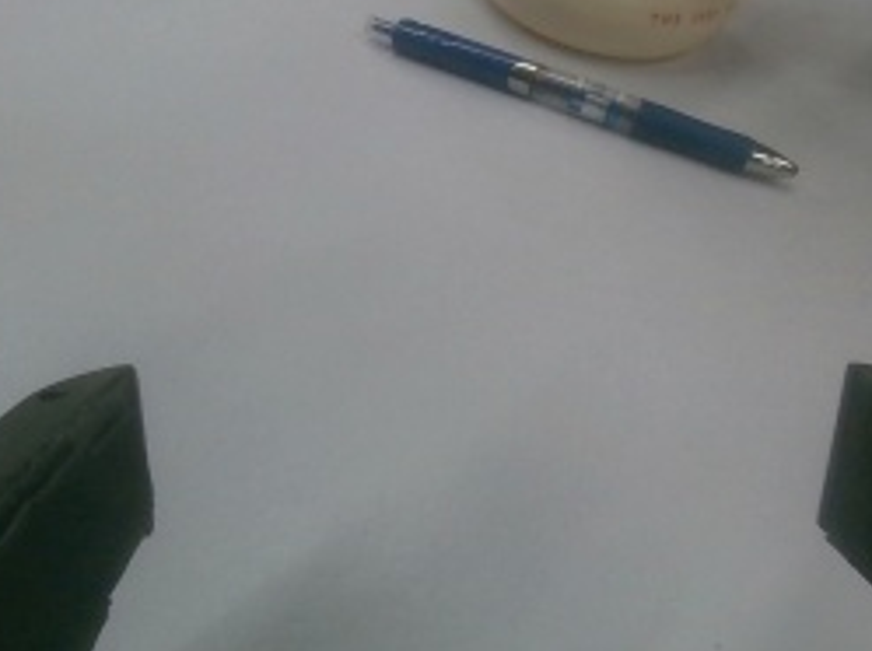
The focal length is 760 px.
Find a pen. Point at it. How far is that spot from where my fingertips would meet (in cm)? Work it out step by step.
Where the fingertips would meet: at (475, 400), depth ≈ 11.4 cm
Pen: at (453, 54), depth ≈ 25.5 cm
Ahead = object depth - fingertip depth = 25.5 - 11.4 = 14.1 cm
Right of the fingertips ≈ 0.5 cm
Down from the fingertips ≈ -10.7 cm
Straight-line distance = √(ahead² + right² + down²) = √(14.1² + 0.5² + (-10.7)²) = 17.7 cm
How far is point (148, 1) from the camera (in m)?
0.261
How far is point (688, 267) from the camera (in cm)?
21.3
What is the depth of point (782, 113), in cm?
27.9
